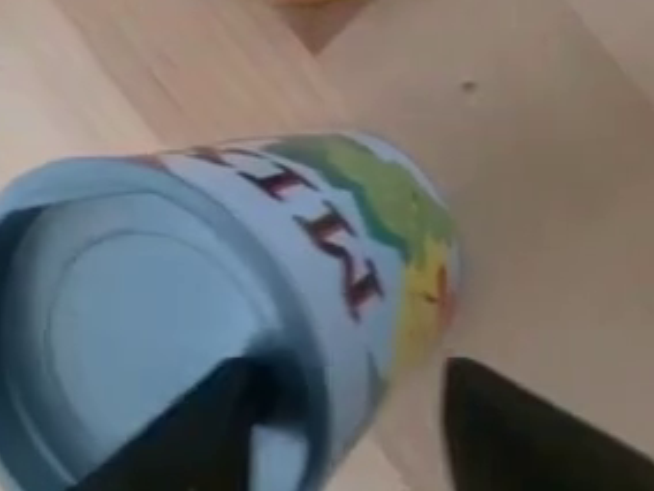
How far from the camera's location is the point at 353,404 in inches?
4.04

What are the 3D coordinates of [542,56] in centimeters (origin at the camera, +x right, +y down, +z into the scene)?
(4.4, -3.8, 15.6)

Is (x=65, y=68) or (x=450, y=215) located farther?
(x=65, y=68)

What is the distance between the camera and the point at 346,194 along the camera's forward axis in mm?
125

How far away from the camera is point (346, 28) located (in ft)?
0.559

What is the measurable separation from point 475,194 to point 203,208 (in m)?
0.085

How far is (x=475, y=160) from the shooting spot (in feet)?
0.542

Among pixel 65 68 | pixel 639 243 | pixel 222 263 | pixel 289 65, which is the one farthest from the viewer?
pixel 65 68

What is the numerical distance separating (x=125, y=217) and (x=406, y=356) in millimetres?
53

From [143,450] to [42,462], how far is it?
0.058 m

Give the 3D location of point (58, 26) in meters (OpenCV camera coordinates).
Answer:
(-0.072, -0.058, 0.199)

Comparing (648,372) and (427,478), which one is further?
(427,478)

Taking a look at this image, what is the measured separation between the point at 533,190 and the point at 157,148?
9.4 centimetres

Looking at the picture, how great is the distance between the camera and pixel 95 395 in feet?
0.389

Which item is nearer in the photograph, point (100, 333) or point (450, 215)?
point (100, 333)

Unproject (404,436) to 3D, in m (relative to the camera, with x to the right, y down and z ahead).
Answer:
(0.019, 0.047, 0.183)

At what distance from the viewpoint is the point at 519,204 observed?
0.163 meters

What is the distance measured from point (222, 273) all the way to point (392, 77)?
81mm

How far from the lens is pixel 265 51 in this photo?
0.585 ft

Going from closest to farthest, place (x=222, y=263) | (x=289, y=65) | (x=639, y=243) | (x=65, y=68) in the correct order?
(x=222, y=263), (x=639, y=243), (x=289, y=65), (x=65, y=68)

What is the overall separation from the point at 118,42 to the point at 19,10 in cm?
3.4

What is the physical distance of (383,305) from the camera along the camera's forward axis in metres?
0.116

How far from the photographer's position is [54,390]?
4.76 inches
